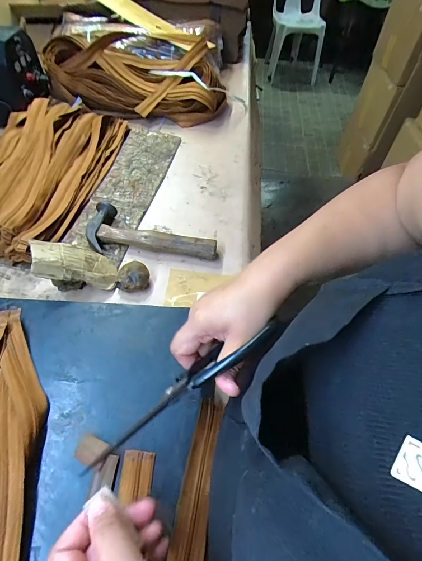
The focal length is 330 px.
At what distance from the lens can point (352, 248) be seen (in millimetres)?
337

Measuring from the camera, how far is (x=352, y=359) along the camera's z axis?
197mm

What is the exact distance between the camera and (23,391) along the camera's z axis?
13.81 inches

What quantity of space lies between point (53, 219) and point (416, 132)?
1.406 meters

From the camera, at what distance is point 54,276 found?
408 mm

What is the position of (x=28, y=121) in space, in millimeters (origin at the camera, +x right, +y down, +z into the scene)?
(-354, -310, 619)

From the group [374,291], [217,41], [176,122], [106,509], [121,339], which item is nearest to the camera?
[374,291]

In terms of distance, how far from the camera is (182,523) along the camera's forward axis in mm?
301

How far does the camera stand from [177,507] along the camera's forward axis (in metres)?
0.312

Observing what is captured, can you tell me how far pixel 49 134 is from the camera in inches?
23.72

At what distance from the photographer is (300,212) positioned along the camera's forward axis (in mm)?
1598

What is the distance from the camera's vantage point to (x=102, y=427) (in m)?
0.345

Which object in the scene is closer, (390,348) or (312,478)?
(312,478)

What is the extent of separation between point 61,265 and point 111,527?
0.934 feet

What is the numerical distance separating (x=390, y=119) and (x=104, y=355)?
5.539 feet

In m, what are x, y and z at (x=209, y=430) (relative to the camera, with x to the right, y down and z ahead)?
(-0.002, 0.155, 0.351)

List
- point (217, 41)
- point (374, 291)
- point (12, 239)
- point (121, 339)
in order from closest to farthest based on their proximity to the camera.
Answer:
point (374, 291), point (121, 339), point (12, 239), point (217, 41)

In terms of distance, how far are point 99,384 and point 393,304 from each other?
12.09 inches

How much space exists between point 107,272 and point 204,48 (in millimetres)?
578

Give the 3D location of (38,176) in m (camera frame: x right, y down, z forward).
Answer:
(-0.293, -0.176, 0.546)

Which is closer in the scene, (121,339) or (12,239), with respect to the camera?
(121,339)

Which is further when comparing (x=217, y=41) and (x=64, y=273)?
(x=217, y=41)

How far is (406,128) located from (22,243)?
147.2 centimetres
